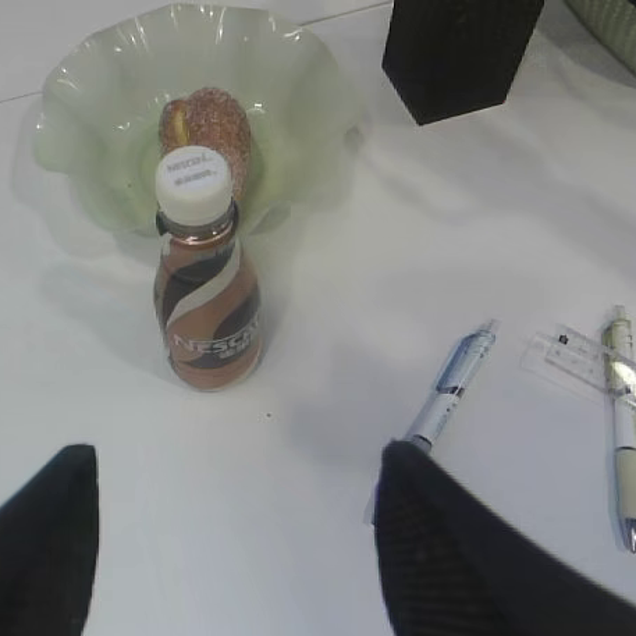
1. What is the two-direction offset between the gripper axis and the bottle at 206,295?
1.3 centimetres to the left and 3.7 centimetres down
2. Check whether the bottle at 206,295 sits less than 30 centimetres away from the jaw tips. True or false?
True
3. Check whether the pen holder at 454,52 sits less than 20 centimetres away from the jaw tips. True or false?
False
